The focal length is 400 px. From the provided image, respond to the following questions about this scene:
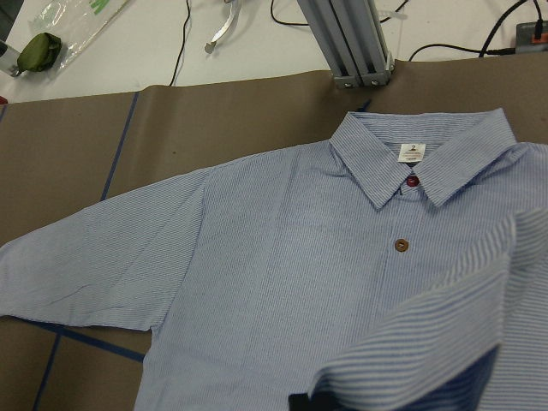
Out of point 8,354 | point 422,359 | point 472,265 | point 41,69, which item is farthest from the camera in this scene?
point 41,69

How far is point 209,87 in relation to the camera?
60.6 centimetres

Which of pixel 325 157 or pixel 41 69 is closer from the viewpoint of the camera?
pixel 325 157

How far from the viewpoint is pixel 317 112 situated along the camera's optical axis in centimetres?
50.7

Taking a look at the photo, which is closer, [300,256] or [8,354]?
[300,256]

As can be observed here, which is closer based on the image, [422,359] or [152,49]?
[422,359]

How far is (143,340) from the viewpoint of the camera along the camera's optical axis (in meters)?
0.506

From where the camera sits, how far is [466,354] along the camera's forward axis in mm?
175

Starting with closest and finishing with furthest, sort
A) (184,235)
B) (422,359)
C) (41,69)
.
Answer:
(422,359), (184,235), (41,69)

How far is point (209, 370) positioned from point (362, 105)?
359mm

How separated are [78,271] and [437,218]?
506 millimetres

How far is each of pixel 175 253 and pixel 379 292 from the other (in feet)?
0.892

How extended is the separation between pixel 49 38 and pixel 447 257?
1.082 metres

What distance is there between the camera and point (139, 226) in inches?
22.51

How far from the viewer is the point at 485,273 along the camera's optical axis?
202mm

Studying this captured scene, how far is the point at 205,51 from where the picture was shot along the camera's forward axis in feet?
2.618

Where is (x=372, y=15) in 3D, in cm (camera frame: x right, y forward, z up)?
(9.7, 39.1, 18.7)

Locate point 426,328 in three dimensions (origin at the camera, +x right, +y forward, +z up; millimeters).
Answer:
(67, 174, -55)

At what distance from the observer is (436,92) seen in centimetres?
44.8

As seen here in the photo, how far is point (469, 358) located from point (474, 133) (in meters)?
0.293

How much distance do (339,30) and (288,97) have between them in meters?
0.141

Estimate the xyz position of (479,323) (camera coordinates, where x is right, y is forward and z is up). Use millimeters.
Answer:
(95, 183, -55)

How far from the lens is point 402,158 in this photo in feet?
1.435
